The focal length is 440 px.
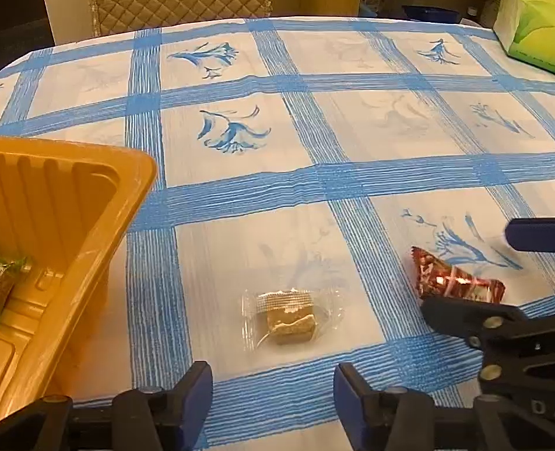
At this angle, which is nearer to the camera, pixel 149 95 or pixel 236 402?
pixel 236 402

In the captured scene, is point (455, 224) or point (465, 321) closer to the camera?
point (465, 321)

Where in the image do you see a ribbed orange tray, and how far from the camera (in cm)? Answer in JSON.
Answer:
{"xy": [12, 170], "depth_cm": 16.8}

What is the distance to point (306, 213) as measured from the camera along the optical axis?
0.23 m

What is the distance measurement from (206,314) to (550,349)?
0.466ft

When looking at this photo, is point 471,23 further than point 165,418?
Yes

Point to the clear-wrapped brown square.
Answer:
(290, 317)

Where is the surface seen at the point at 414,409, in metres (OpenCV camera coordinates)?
(0.030, 0.040, 0.086)

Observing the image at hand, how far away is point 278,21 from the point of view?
407mm

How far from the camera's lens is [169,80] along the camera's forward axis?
32.4cm

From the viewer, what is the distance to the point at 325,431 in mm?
156

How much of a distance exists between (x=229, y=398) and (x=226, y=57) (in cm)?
28.2

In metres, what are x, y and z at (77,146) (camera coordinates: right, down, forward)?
(-0.083, -0.034, 0.165)

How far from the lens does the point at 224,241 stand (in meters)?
0.22

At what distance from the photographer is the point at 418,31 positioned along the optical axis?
41.9 cm

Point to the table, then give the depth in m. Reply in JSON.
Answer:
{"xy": [344, 88], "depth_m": 0.322}

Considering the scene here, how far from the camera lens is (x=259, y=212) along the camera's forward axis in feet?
0.76

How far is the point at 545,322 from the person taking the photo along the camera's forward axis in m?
0.12

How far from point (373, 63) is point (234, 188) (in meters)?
0.20

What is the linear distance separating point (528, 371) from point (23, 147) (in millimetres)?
212
